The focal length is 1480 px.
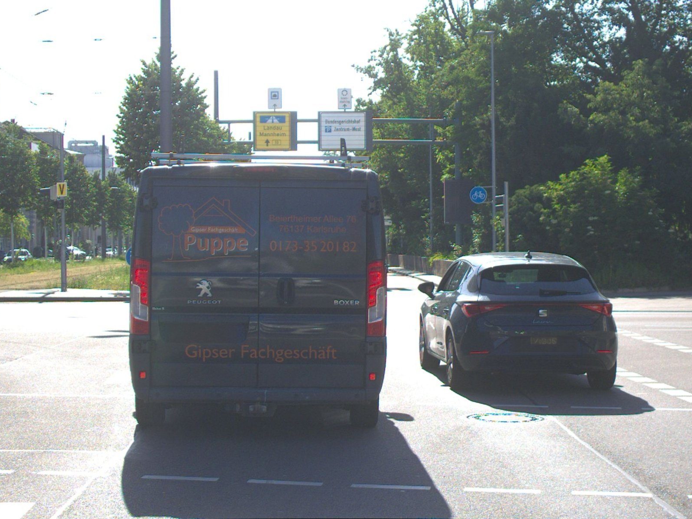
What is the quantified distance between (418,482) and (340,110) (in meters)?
54.4

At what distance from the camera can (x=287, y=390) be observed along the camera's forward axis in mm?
11306

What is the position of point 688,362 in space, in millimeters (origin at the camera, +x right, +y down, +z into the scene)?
(4457, 1330, 19322)

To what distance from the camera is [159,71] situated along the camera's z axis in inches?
1925

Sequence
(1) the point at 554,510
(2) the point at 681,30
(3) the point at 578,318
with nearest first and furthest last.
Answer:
(1) the point at 554,510, (3) the point at 578,318, (2) the point at 681,30

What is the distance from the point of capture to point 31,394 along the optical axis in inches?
590

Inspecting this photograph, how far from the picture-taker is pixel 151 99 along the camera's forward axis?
48.0m

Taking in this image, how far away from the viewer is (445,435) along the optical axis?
12169 mm

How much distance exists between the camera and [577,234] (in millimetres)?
46883

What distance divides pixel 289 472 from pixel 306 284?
5.45ft

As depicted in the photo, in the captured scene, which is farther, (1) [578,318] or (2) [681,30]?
(2) [681,30]

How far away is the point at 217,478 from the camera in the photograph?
992 centimetres

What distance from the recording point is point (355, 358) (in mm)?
11293

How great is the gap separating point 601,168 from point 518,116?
837cm

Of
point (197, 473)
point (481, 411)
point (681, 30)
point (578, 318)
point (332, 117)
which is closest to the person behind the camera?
point (197, 473)

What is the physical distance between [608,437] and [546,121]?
138 ft

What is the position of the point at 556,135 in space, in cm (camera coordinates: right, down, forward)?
(762, -445, 5369)

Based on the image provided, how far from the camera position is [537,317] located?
48.2 feet

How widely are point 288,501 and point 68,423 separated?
13.4 feet

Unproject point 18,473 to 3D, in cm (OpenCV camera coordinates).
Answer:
(-220, 143, 992)

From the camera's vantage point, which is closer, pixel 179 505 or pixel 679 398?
pixel 179 505

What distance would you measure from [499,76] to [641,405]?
1877 inches

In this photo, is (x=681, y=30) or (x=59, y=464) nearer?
(x=59, y=464)
